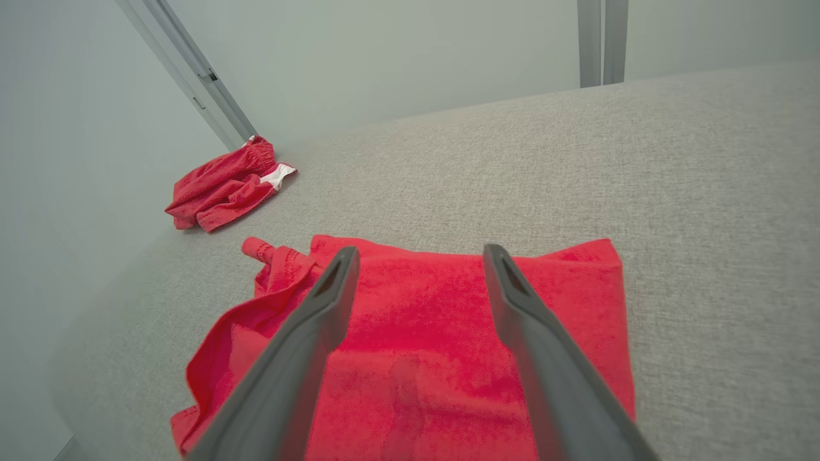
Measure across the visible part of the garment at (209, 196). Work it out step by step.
Real span ≈ 13.8 cm
Edges: (173, 217), (274, 160)
Span in pixels = √((274 − 173)² + (217 − 160)²) = 116 px
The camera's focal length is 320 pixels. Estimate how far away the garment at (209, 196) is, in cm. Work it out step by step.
Depth = focal length × real span / span in pixels = 320 × 13.8 / 116 = 38.1 cm
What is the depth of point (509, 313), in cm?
8.1
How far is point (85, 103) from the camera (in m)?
0.651
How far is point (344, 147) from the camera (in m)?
0.436
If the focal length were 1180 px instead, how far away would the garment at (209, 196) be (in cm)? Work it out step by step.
Depth = focal length × real span / span in pixels = 1180 × 13.8 / 116 = 140.4 cm
